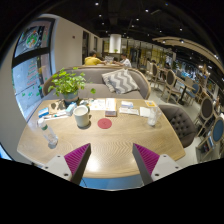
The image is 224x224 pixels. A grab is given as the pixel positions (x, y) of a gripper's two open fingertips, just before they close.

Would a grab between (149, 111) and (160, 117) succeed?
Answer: Yes

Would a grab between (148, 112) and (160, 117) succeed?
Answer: Yes

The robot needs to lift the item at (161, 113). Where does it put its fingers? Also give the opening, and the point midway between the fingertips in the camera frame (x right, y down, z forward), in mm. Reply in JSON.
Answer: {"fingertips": [[149, 111], [160, 116]], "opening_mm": 90, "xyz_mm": [279, 14, 521]}

